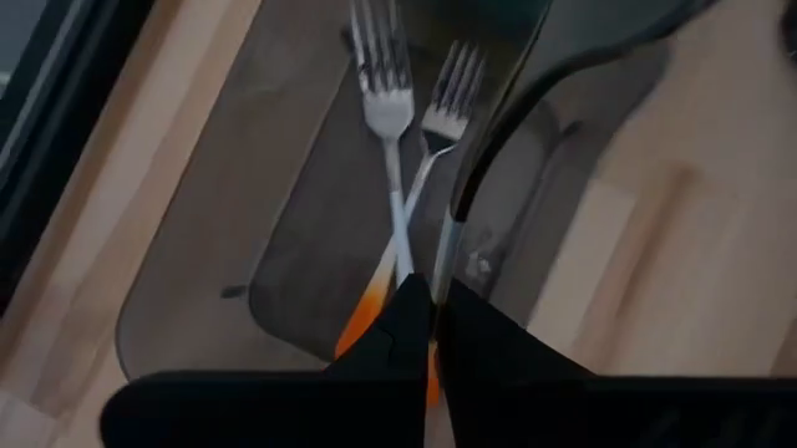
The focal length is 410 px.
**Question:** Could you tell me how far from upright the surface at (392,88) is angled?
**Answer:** 85°.

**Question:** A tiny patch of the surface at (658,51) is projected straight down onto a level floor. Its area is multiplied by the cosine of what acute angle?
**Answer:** 0°.

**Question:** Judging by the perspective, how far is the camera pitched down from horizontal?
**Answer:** 85°.

